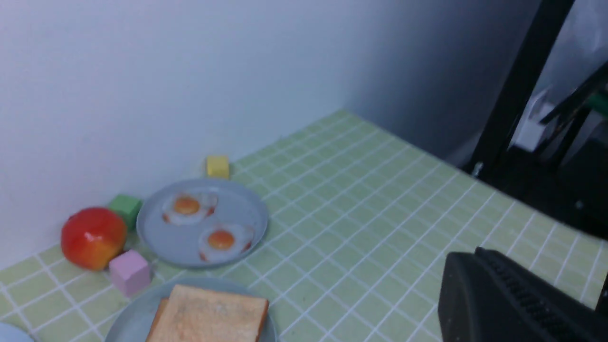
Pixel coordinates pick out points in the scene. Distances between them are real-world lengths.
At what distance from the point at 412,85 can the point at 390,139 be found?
1.236 ft

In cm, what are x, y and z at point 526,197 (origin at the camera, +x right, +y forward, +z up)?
(49.3, 96.6, -4.7)

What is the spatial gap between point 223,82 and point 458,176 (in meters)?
0.51

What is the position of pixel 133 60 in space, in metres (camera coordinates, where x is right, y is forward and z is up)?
(-0.220, 0.550, 0.148)

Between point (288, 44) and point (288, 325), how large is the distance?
48.1cm

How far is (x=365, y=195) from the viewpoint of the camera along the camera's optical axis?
2.578 ft

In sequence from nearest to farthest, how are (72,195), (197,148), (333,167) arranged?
(72,195) < (197,148) < (333,167)

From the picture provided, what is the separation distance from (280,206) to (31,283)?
1.189 ft

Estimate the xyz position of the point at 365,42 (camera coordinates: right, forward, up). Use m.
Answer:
(0.134, 0.969, 0.301)

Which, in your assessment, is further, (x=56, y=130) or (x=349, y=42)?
(x=349, y=42)

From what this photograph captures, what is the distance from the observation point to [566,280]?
66.7cm

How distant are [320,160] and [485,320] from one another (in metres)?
0.78

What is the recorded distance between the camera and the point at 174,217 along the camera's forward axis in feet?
2.13

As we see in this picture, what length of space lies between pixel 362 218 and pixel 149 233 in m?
0.34

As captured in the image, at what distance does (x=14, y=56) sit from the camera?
0.45m

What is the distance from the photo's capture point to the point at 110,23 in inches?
19.88

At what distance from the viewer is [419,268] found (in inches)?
25.56

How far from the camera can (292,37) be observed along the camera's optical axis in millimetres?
767

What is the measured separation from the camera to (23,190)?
518mm

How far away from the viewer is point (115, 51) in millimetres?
526

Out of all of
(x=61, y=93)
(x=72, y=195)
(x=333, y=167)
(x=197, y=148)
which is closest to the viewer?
(x=61, y=93)

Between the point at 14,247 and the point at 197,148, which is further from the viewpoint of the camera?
the point at 197,148

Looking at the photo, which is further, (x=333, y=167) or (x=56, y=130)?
(x=333, y=167)
